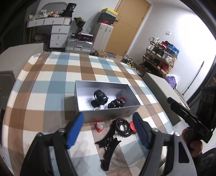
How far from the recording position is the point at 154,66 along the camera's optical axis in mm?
1357

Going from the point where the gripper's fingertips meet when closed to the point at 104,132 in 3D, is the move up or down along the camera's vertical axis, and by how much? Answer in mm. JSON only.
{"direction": "down", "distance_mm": 70}

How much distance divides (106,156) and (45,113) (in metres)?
0.186

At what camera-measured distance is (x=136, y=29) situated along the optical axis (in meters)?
1.759

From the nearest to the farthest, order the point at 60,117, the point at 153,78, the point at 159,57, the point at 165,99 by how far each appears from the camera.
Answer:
the point at 60,117 < the point at 165,99 < the point at 153,78 < the point at 159,57

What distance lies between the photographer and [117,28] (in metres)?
1.666

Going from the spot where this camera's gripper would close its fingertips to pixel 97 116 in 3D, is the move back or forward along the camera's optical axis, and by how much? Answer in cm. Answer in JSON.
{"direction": "forward", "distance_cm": 6.0}

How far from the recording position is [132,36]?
1927mm

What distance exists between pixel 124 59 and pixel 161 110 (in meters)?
1.862

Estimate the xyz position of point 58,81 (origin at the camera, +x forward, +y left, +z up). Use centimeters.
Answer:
(26.5, 18.2, 4.3)

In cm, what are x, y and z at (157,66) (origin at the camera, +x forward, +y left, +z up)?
(130.9, -92.6, 49.9)

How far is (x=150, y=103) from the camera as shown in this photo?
0.378m

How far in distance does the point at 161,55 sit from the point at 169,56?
0.553ft

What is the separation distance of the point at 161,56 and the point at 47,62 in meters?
1.620

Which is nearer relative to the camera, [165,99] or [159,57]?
[165,99]

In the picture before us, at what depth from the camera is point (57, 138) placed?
0.056m

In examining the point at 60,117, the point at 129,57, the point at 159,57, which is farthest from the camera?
the point at 129,57

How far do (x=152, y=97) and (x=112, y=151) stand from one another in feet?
1.246

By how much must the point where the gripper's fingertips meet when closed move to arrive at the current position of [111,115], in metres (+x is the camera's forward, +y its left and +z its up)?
(0.080, -0.009, -0.023)

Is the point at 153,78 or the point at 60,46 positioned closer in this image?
the point at 153,78

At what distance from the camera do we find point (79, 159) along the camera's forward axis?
0.425 ft

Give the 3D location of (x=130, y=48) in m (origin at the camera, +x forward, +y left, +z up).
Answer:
(2.236, -0.697, 1.340)

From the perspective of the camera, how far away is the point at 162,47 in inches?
43.12

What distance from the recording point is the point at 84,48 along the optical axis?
1229mm

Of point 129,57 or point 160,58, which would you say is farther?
point 129,57

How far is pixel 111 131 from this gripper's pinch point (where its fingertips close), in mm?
99

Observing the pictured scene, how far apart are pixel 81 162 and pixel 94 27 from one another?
206.5 centimetres
